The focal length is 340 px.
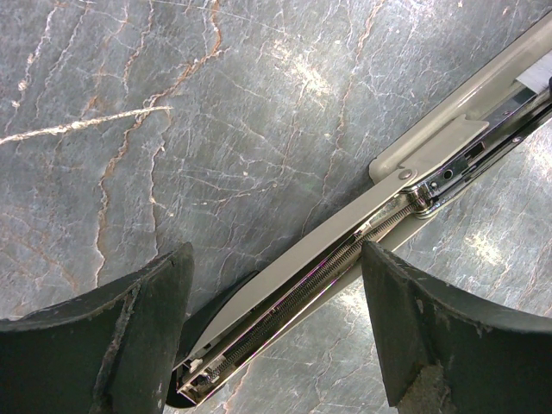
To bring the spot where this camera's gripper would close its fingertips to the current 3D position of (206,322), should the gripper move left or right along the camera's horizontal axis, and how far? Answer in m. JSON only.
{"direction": "left", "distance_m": 0.029}

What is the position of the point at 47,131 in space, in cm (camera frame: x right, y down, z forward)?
(-8.8, -2.9, 12.5)

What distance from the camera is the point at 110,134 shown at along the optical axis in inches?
5.17

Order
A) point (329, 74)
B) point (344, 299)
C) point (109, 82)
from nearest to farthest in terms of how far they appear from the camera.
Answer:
point (109, 82), point (329, 74), point (344, 299)

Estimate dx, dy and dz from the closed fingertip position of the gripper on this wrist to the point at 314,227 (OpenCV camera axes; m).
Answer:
(0.019, -0.010, 0.019)

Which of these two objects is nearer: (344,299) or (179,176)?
(179,176)

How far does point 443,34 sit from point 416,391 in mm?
151

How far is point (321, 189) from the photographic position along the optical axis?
0.163 meters

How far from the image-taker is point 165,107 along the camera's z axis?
0.439 feet

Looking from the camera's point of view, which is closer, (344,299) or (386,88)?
(386,88)

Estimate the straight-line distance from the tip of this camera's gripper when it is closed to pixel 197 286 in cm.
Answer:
4.3

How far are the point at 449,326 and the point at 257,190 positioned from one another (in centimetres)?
10.1

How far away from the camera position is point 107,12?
120 mm

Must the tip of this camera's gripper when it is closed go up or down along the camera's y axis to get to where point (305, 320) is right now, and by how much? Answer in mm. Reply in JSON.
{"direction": "down", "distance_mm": 42}

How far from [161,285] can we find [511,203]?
0.199m

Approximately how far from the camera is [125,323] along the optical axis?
8.5 centimetres

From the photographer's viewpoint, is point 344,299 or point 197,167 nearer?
point 197,167

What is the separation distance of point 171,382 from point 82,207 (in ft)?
0.254

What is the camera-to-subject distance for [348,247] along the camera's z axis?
14.5 centimetres

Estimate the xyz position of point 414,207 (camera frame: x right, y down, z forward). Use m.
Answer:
(0.059, 0.000, 0.149)

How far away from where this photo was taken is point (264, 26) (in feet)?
0.442

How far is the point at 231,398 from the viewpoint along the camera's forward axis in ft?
0.613

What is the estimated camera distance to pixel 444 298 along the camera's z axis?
8.4 cm

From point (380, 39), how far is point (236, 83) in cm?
6.7

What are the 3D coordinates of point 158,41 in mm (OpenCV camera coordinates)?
(-46, -63, 126)

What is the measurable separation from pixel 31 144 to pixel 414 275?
0.469 feet

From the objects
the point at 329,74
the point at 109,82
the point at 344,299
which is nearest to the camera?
the point at 109,82
